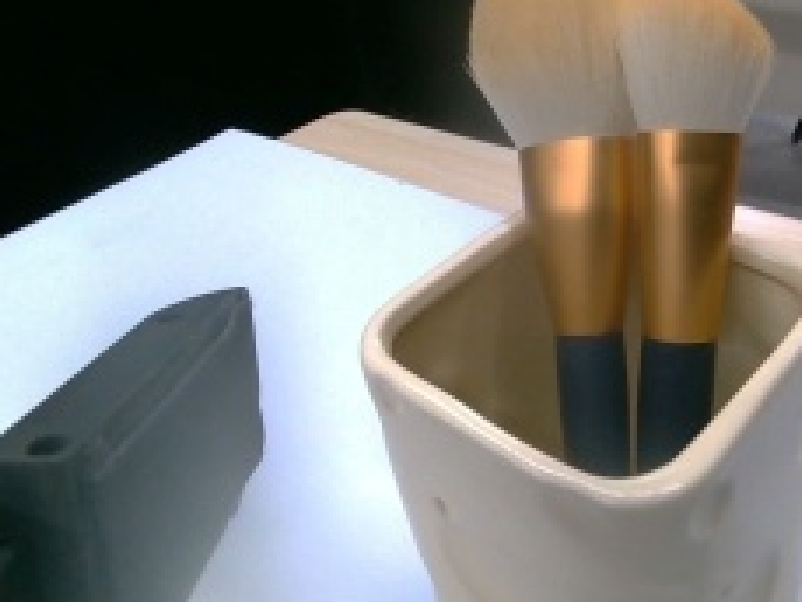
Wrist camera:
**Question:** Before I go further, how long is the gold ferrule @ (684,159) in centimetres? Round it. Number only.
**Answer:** 4

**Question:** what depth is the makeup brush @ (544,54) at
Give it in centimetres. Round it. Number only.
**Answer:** 17

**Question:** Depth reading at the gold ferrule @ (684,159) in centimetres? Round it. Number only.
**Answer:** 16

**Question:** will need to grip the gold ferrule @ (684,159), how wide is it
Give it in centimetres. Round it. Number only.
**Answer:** 2

